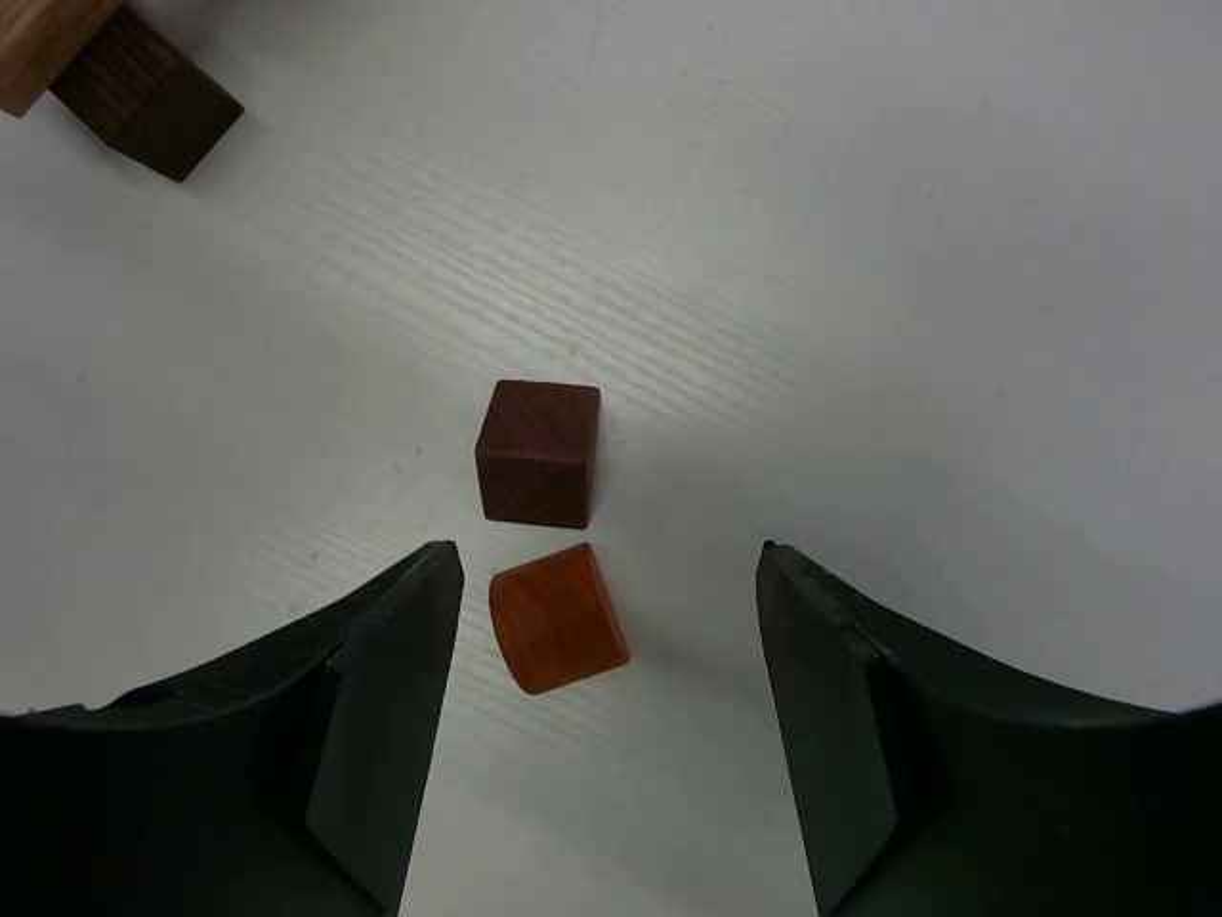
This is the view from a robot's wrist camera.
Quick check: width of the orange block @ (558, 616)?
a. 0.8 inches
b. 1.3 inches
b.
How far back from the lens is the orange block @ (558, 616)?
a. 1.9 inches
b. 7.8 inches
c. 3.8 inches
d. 16.0 inches
b.
The dark reddish cube @ (537, 453) is how far from the camera?
a. 7.6 inches
b. 5.2 inches
a.
